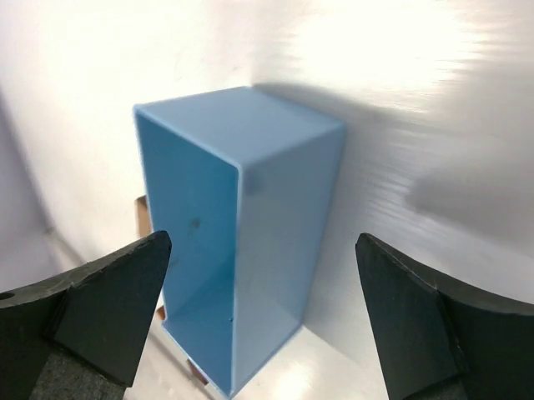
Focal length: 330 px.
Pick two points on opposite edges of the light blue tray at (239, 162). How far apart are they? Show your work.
Physical size ≈ 17.3 cm
Opposite edges: (235, 88), (271, 354)
Size in pixels = sqrt((271 - 235)^2 + (354 - 88)^2) = 268 px
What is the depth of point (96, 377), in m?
0.091
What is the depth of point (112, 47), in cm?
28.3
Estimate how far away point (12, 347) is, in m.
0.062
